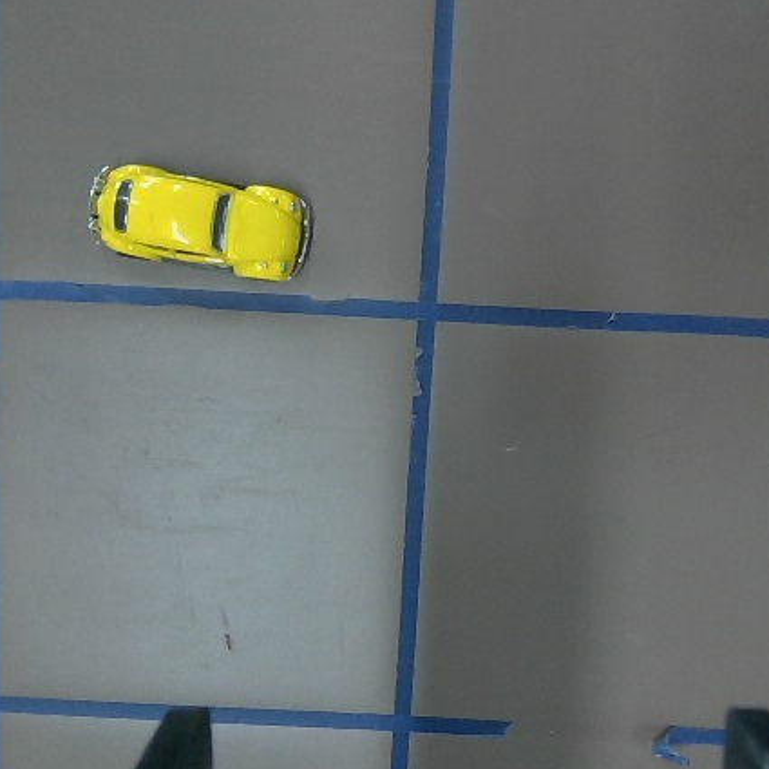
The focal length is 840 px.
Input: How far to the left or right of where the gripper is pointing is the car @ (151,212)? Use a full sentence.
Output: For the fingers to line up with the car @ (151,212), the hand should shift 5.4 inches left.
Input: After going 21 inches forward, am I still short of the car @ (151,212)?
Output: no
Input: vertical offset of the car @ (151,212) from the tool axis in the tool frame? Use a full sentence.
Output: The vertical component of the car @ (151,212)'s offset from the gripper axis, in the wrist image, is 5.3 inches up.
